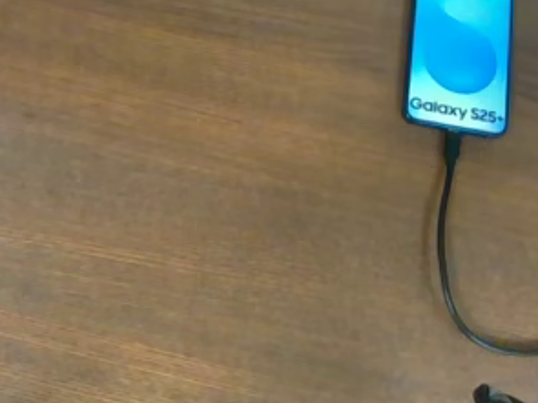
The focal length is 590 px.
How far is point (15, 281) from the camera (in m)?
0.371
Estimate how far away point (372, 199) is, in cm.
40.5
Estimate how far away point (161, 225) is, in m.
0.387
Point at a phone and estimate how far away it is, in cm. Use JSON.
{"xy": [462, 20], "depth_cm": 43.2}
